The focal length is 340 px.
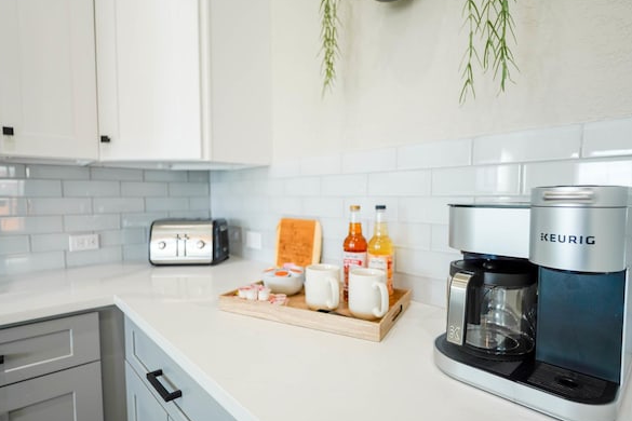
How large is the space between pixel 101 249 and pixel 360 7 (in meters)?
1.57

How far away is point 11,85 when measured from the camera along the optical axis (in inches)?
46.9

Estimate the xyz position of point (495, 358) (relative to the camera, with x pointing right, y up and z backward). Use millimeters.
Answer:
(322, -266, -607)

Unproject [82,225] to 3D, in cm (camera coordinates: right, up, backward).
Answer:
(-110, -7, -162)

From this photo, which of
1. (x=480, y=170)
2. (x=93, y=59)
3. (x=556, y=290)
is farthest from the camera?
(x=93, y=59)

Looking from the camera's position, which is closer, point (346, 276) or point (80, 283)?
point (346, 276)

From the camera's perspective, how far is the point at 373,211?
1161 mm

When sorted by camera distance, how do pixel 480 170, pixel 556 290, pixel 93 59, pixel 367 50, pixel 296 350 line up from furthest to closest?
pixel 93 59
pixel 367 50
pixel 480 170
pixel 296 350
pixel 556 290

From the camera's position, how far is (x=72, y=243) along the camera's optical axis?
1.59 m

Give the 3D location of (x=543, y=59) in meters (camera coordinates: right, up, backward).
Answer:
(0.53, 0.35, -0.80)

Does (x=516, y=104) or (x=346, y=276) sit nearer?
(x=516, y=104)

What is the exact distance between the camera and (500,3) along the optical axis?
785 mm

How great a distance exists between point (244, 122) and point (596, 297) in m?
1.29

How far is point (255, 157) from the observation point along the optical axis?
1.50 metres

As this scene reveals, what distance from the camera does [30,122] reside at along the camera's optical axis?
1234mm

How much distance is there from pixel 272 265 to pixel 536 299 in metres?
1.13

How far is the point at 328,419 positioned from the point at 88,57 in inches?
60.7

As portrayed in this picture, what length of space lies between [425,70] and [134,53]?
1.10m

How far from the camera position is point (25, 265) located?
1.48 m

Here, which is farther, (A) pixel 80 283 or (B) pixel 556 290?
(A) pixel 80 283

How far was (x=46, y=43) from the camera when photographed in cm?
126

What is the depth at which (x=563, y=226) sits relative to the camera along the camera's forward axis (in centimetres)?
49

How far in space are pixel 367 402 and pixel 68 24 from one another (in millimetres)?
1620
